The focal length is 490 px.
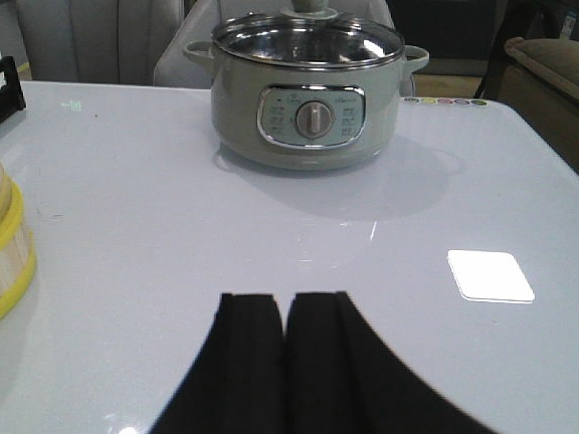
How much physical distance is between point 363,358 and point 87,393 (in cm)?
30.8

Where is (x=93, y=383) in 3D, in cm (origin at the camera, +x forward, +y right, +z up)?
(35.1, -13.7, -11.6)

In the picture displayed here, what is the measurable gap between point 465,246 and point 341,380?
44.3 cm

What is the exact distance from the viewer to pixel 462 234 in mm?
518

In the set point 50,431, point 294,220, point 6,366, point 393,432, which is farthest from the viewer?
point 294,220

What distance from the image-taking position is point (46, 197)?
54.3 centimetres

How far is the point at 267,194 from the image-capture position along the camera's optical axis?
567 mm

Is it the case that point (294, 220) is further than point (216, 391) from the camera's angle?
Yes

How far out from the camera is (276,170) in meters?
0.616

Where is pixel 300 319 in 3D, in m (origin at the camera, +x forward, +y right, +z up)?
(0.109, 0.002, -0.022)

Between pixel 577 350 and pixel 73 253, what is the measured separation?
437 mm

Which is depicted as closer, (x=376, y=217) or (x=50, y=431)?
(x=50, y=431)

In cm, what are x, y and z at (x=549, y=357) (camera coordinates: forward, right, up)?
(39.0, 19.8, -10.7)

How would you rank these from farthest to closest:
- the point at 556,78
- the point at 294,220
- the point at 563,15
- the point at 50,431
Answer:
the point at 563,15 → the point at 556,78 → the point at 294,220 → the point at 50,431

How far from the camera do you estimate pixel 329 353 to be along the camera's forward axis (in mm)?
97

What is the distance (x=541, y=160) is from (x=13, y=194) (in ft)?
2.069

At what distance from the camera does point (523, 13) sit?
194.9cm

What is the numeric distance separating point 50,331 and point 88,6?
1292mm

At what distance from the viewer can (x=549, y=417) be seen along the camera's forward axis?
34.7cm

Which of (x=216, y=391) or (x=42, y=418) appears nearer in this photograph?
(x=216, y=391)

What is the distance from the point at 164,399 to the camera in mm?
344

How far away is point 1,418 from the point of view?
325mm

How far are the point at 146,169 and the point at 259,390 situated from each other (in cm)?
55.2
